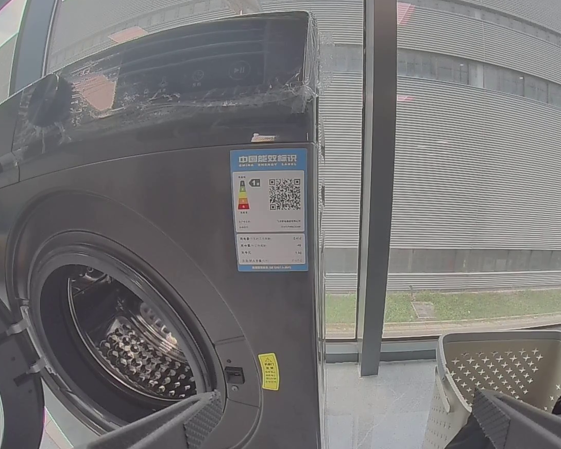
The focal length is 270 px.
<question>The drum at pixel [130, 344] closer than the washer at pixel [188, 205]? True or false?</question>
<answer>false</answer>
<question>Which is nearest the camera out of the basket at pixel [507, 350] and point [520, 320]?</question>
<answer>Looks like the basket at pixel [507, 350].</answer>
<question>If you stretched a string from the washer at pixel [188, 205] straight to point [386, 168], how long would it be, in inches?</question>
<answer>I'd say 23.2 in.</answer>
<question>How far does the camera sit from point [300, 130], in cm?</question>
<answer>Depth: 22.2 cm.</answer>
